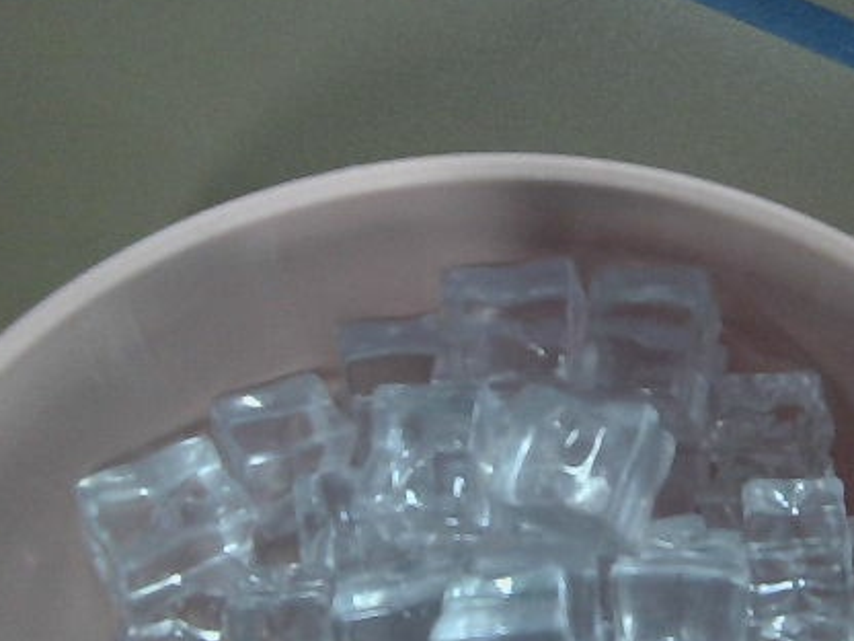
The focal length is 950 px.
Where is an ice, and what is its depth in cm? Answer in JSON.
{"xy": [514, 317], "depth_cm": 16.2}
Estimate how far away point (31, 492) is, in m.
0.154
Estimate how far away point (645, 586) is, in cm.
16.3
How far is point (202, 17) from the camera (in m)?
0.218
